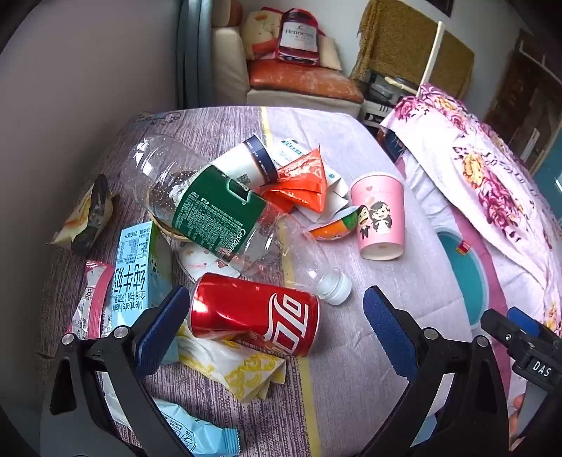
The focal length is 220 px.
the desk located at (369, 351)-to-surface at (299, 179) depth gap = 57 millimetres
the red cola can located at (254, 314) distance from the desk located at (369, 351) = 130 millimetres
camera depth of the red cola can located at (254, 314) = 136 millimetres
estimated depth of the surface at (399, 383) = 151 millimetres
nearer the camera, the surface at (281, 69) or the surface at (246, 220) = the surface at (246, 220)
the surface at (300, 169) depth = 236 millimetres
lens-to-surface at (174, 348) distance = 147 millimetres
